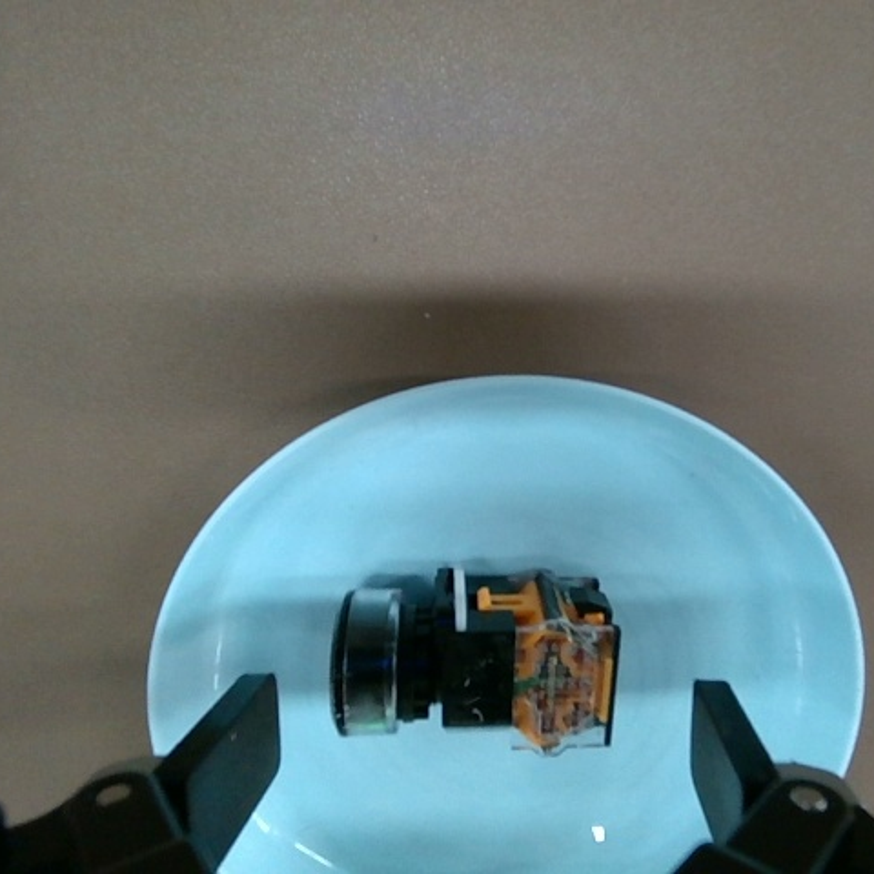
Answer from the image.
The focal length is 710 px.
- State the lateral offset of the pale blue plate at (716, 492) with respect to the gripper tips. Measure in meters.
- Roughly 0.057 m to the right for the pale blue plate at (716, 492).
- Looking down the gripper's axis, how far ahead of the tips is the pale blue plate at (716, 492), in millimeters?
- That'd be 21 mm.
